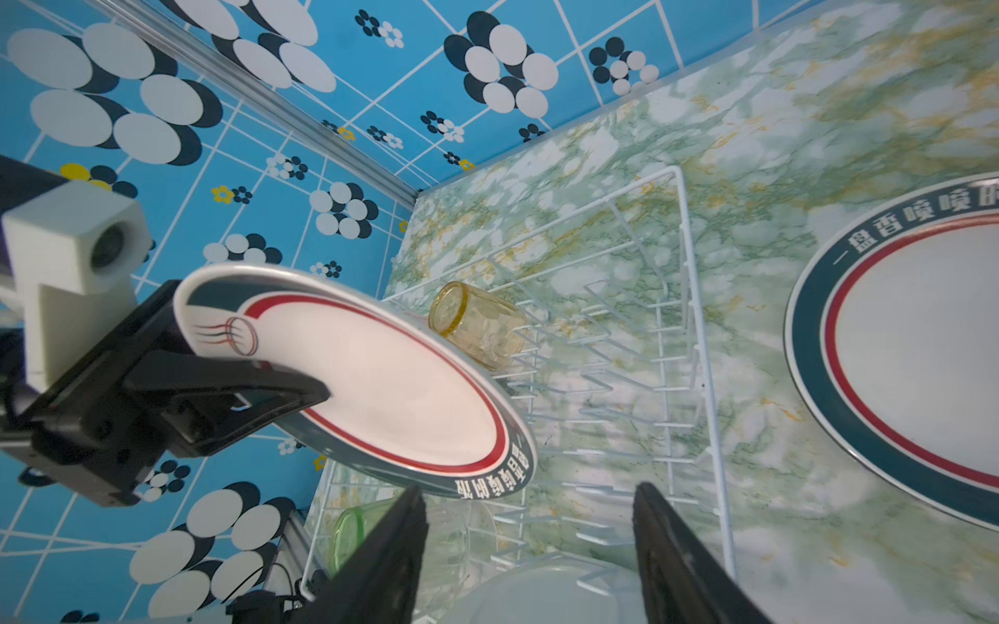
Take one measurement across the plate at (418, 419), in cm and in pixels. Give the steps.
True size ~ 18.1 cm
Opposite edges: (181, 283), (529, 478)
Size in pixels = sqrt((529 - 181)**2 + (478 - 283)**2) = 399 px
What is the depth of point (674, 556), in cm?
6.7
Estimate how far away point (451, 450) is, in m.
0.208
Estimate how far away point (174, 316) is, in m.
0.189
